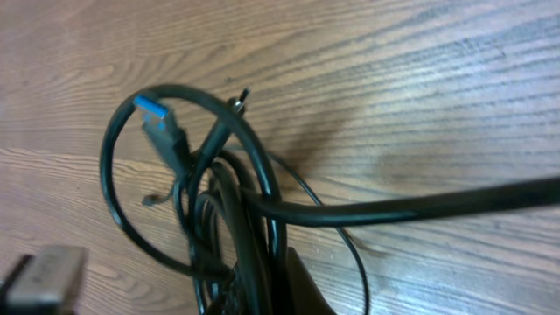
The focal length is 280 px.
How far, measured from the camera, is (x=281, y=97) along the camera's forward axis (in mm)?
249

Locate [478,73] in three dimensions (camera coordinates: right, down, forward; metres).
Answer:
(0.127, -0.052, 0.178)

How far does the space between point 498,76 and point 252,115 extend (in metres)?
0.184

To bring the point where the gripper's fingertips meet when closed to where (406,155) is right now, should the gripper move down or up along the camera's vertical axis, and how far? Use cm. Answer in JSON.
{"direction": "up", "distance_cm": 3.5}

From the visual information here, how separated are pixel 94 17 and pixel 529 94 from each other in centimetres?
47.2

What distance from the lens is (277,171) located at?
0.255 meters

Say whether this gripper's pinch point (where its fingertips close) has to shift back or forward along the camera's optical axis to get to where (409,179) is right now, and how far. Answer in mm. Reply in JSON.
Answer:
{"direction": "forward", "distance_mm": 108}

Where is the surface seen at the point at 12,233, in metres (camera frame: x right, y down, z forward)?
(-0.539, 0.157, 0.574)

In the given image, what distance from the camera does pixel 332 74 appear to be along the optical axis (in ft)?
0.737

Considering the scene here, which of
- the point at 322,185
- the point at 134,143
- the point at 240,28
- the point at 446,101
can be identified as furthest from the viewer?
the point at 134,143

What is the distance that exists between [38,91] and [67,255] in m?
0.441

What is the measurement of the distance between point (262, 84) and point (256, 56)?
1.03 inches

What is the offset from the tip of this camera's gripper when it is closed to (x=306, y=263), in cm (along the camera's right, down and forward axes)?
(2.6, 6.0, 15.4)

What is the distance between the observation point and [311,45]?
0.231 m

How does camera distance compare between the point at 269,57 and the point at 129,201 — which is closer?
the point at 269,57

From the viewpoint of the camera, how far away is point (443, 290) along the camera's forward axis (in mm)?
197

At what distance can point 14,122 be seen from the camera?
530 millimetres

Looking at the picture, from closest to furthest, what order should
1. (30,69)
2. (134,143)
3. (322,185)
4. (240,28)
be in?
1. (322,185)
2. (240,28)
3. (134,143)
4. (30,69)

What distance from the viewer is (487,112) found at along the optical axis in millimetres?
177

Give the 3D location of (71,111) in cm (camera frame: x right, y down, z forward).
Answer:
(-31.1, -6.7, 42.5)

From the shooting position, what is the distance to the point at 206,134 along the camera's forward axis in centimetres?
29.5

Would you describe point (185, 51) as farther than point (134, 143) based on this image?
No

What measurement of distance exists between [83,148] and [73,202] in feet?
0.312

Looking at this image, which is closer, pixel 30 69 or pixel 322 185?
pixel 322 185

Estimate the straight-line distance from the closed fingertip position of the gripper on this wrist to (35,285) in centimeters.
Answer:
14.2

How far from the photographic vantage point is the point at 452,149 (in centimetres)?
18.8

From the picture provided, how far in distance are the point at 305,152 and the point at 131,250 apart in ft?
0.941
